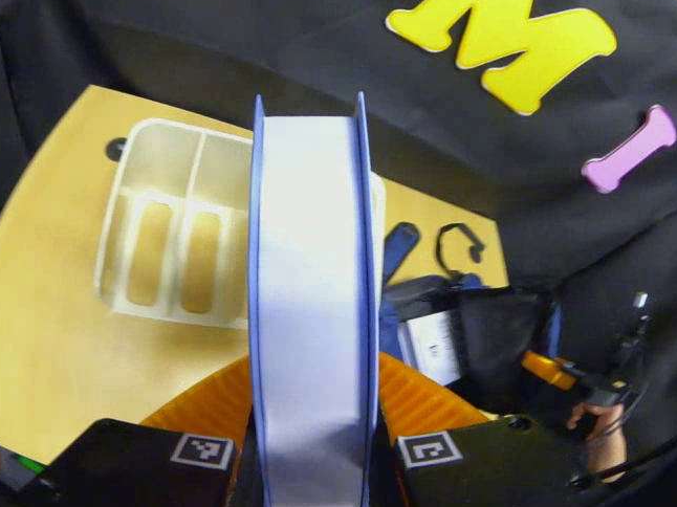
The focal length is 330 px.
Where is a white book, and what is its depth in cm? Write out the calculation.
Pixel: (312, 249)
Opposite edges: (250, 312), (376, 309)
Apparent span = sqrt((376 - 250)^2 + (312 - 309)^2) = 126 px
Real span: about 4.4 cm
Distance = focal length * real span / apparent span = 330 * 4.4 / 126 = 11.5 cm
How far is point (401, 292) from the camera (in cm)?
55.3
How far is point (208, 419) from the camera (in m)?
0.084
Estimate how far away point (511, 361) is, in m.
0.408
